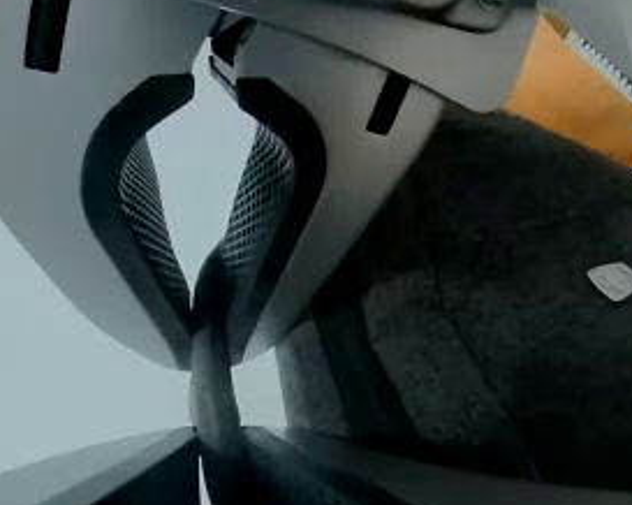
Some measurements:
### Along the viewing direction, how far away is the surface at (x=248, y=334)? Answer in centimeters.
Maybe 11.6 cm.

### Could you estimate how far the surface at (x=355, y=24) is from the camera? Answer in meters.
Somewhere near 0.072 m.

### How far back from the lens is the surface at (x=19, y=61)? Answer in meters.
Its depth is about 0.052 m.

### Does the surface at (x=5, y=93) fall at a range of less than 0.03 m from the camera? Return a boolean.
False

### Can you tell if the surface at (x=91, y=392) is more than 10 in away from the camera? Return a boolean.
True

